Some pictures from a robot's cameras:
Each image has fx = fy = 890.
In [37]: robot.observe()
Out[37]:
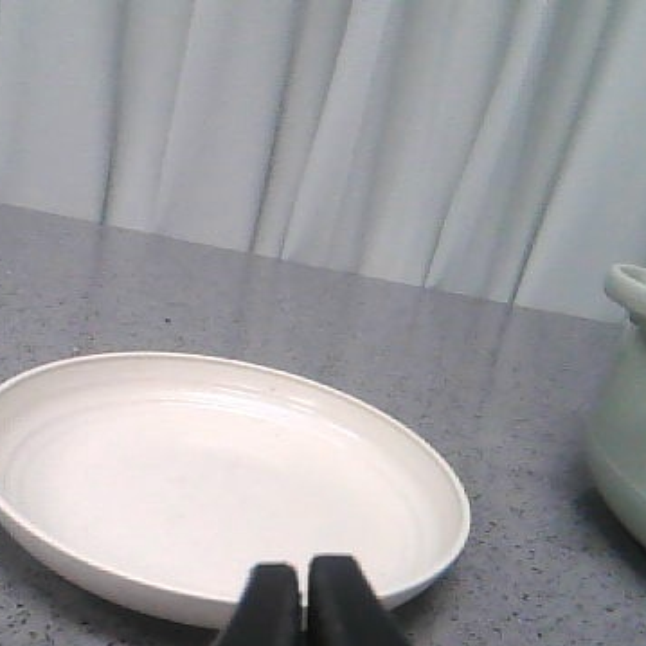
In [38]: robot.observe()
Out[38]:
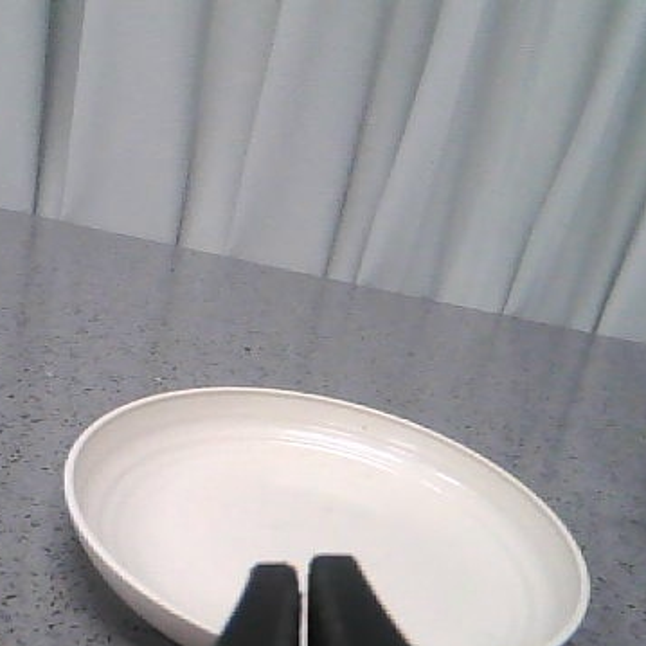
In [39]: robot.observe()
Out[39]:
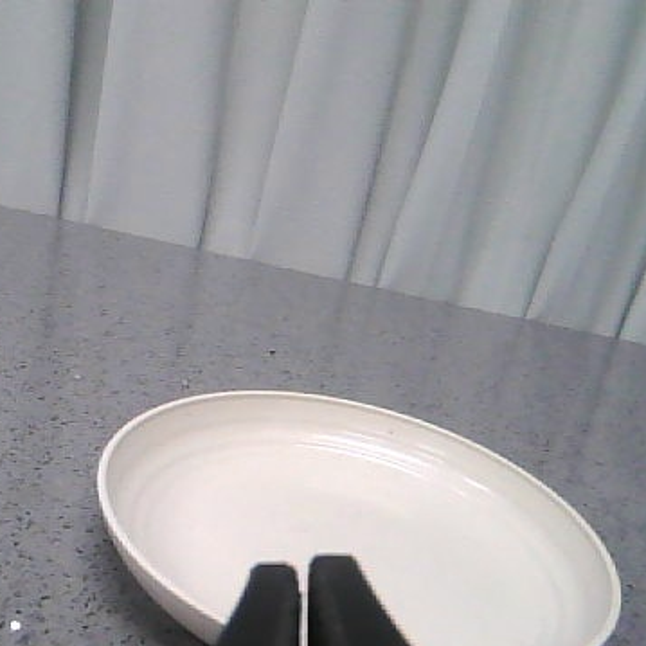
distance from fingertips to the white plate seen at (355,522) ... 24.9 centimetres
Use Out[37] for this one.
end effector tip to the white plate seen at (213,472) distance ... 26.1 centimetres
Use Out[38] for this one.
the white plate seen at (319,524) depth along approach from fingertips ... 21.5 centimetres
